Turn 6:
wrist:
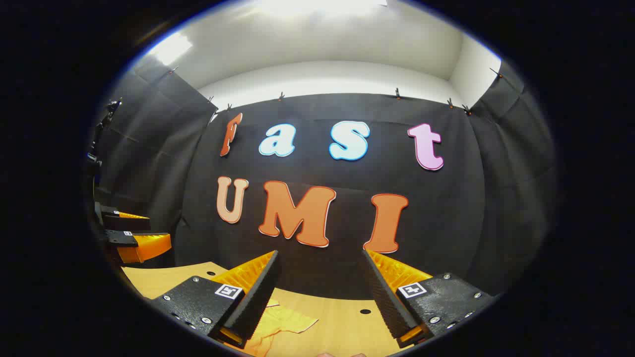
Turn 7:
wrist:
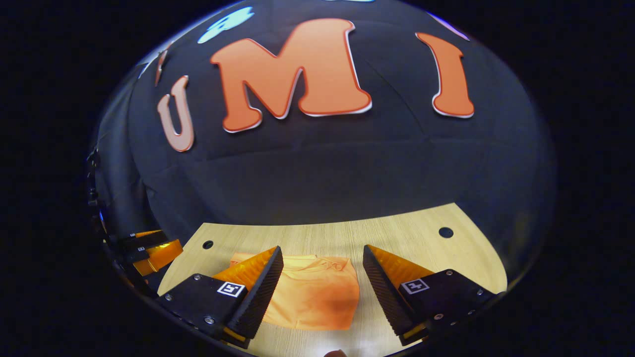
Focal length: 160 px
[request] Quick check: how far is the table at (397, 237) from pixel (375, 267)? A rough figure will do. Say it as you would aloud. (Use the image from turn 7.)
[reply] Three hundred fifty-seven millimetres
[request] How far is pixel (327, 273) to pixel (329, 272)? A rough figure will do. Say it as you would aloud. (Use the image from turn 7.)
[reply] Five millimetres
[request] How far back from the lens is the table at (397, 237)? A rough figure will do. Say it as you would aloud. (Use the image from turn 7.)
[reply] Three hundred eighty-eight millimetres
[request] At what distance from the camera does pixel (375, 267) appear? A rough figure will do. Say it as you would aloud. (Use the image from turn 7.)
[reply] Ninety-nine millimetres
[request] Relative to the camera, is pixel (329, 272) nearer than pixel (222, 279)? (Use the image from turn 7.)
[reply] No
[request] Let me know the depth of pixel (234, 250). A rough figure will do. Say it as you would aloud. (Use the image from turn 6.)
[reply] Seven hundred forty-eight millimetres
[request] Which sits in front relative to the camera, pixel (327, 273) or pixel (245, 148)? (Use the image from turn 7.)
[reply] Pixel (327, 273)
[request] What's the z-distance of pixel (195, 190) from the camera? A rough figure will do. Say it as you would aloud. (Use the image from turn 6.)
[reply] Eight hundred thirty-eight millimetres
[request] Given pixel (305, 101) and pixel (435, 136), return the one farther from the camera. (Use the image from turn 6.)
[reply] Pixel (305, 101)
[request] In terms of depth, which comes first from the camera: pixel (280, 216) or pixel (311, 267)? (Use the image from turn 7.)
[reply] Pixel (311, 267)
